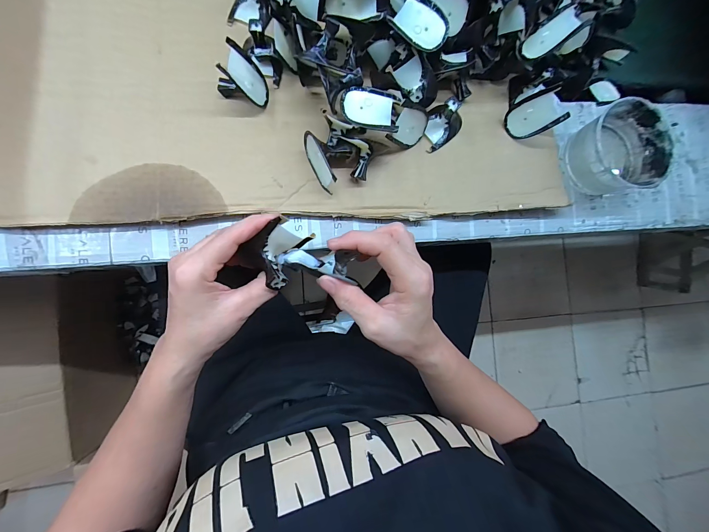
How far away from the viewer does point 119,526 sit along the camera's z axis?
0.236m

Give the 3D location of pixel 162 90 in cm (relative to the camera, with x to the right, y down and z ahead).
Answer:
(-23.1, -21.1, 36.0)

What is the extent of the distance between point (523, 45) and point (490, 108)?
0.074m

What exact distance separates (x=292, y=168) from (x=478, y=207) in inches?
9.52

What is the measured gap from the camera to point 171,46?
0.370 meters

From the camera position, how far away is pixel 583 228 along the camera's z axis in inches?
17.21

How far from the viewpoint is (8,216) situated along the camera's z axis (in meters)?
0.309

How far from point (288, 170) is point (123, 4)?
0.292 metres

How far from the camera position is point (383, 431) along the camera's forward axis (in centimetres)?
22.8

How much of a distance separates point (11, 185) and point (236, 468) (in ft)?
1.223

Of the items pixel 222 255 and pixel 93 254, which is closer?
pixel 222 255

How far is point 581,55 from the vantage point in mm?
450

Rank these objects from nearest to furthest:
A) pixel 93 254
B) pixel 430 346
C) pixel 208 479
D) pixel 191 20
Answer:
pixel 208 479
pixel 430 346
pixel 93 254
pixel 191 20

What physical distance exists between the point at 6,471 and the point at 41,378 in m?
0.201

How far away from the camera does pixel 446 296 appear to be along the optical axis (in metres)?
0.541

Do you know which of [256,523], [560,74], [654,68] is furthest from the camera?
[654,68]

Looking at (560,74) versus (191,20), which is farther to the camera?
(560,74)

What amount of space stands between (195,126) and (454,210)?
1.096ft

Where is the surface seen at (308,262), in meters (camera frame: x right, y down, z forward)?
(-0.038, -0.003, 0.244)

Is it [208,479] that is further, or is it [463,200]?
[463,200]

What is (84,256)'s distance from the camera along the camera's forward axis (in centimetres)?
33.6

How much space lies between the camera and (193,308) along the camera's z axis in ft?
0.769

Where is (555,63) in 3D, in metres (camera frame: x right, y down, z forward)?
(0.259, -0.260, 0.384)
